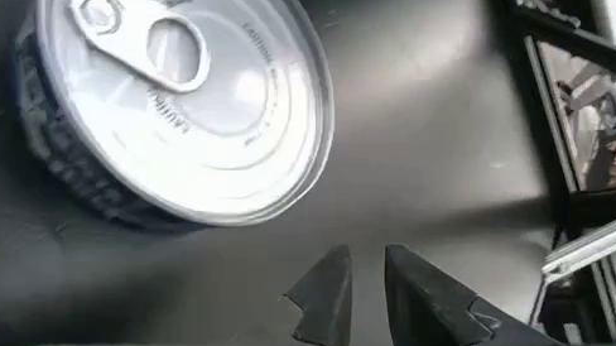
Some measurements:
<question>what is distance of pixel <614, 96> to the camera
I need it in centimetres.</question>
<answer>343.4cm</answer>
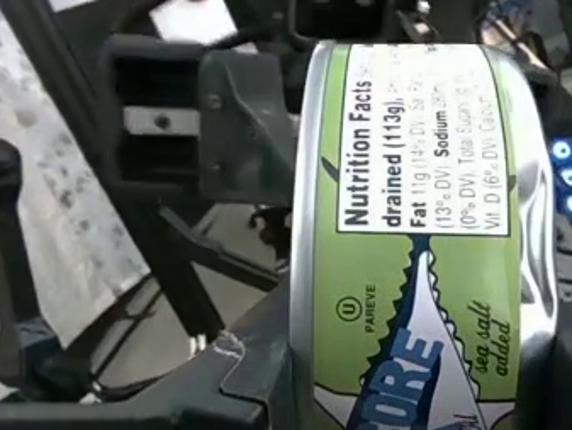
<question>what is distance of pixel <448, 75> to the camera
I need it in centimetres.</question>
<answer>8.7cm</answer>
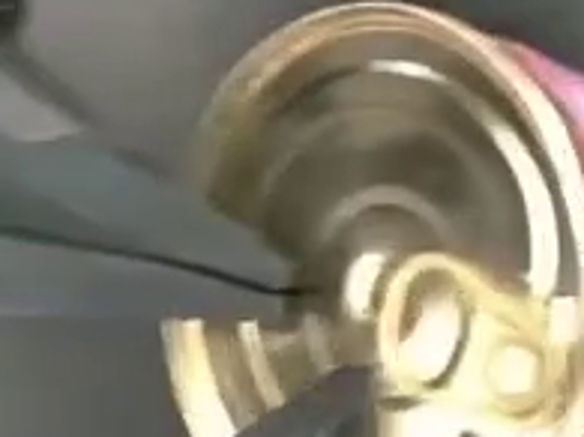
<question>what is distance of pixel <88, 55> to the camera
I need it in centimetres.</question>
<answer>28.2cm</answer>
